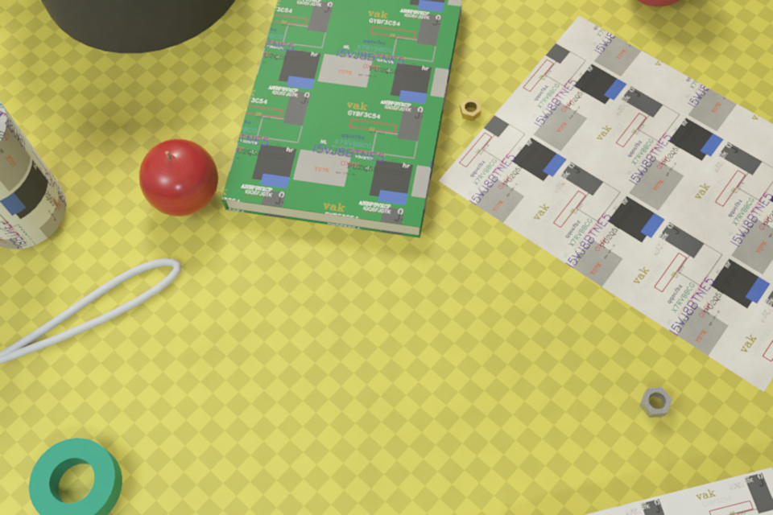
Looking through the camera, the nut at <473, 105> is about 0.81 m away.
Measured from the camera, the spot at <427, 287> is 0.74 m away.
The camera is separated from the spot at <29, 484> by 0.67 m.
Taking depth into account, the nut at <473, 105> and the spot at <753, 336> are 0.29 m apart.
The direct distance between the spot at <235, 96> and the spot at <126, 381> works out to 0.27 m.
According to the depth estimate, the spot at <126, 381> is 0.72 m from the camera.
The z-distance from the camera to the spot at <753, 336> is 0.72 m.
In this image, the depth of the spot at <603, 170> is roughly 0.78 m.
